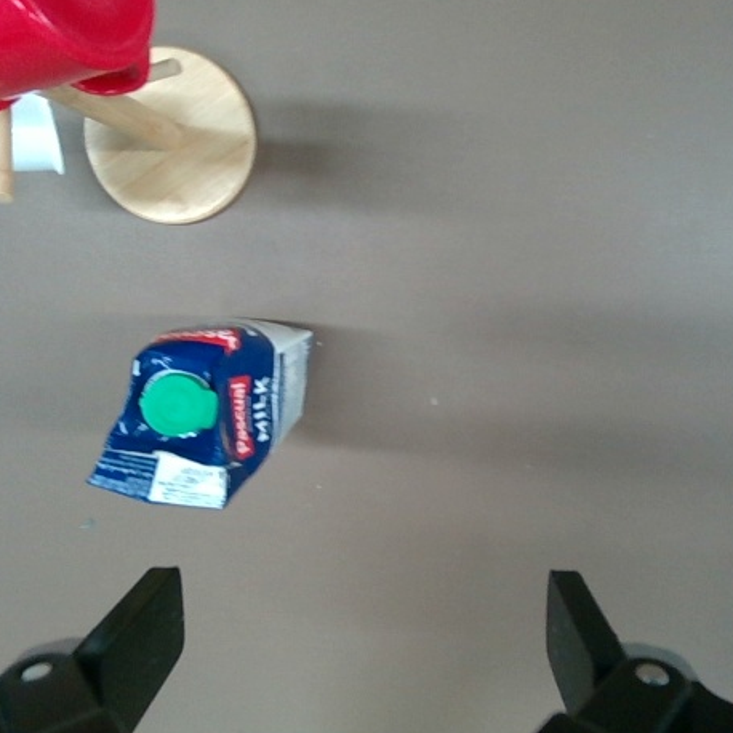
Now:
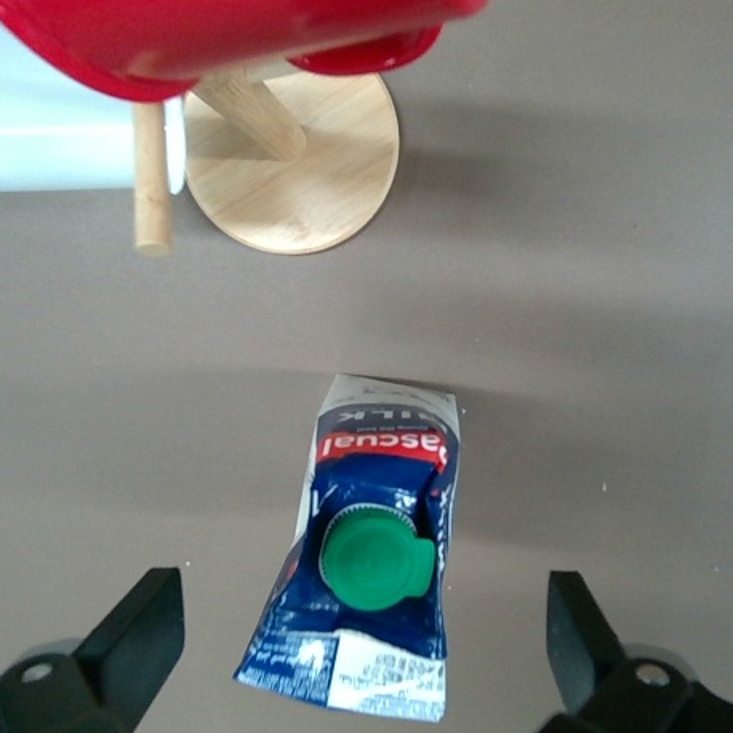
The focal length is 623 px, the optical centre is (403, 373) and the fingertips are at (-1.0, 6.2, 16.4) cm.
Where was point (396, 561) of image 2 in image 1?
[191, 404]
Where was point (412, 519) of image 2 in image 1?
[205, 380]
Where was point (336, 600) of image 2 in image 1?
[152, 430]
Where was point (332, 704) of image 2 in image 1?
[152, 499]
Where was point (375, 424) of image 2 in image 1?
[196, 328]
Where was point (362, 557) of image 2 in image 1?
[169, 402]
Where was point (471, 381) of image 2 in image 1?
[323, 320]
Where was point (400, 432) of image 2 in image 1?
[211, 332]
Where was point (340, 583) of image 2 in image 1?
[154, 419]
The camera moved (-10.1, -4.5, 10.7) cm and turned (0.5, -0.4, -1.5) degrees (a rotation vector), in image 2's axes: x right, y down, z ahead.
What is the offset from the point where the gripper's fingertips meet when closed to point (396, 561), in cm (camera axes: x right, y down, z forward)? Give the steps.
Match in image 1: (191, 404)
Lens distortion: small
Corrected for the turn = (191, 404) rotated by (-0.5, 0.4, 1.5) degrees = (195, 404)
Shift in x = 195 - 396 = -201 px
Pixels from centre = 195 - 403 = -208 px
Depth = (focal length × move right - pixels from centre × move ahead) / shift = (623 × (-10.1) - (-208) × 10.7) / (-201) = (-6292.3 - (-2225.6)) / (-201) = -4066.7 / (-201) = 20.2 cm
Right of the camera = (x - centre x) × depth / focal length = (396 - 403) × 20.2 / 623 = -0.2 cm
Down from the camera = (y - centre y) × depth / focal length = (561 - 373) × 20.2 / 623 = 6.1 cm
Offset = (right, down, depth) - fingertips = (-0.2, 6.1, 20.2) - (-1.0, 6.2, 16.4) = (0.8, -0.1, 3.8) cm
Between the fingers? no
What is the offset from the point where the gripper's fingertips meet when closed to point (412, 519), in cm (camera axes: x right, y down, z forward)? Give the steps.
Match in image 1: (205, 380)
Lens distortion: small
Corrected for the turn = (205, 380) rotated by (-0.5, 0.4, 1.5) degrees = (210, 380)
Shift in x = 210 - 412 = -202 px
Pixels from centre = 210 - 403 = -193 px
Depth = (focal length × move right - pixels from centre × move ahead) / shift = (623 × (-10.1) - (-193) × 10.7) / (-202) = (-6292.3 - (-2065.1)) / (-202) = -4227.2 / (-202) = 20.9 cm
Right of the camera = (x - centre x) × depth / focal length = (412 - 403) × 20.9 / 623 = 0.3 cm
Down from the camera = (y - centre y) × depth / focal length = (519 - 373) × 20.9 / 623 = 4.9 cm
Offset = (right, down, depth) - fingertips = (0.3, 4.9, 20.9) - (-1.0, 6.2, 16.4) = (1.3, -1.3, 4.5) cm
Between the fingers? no
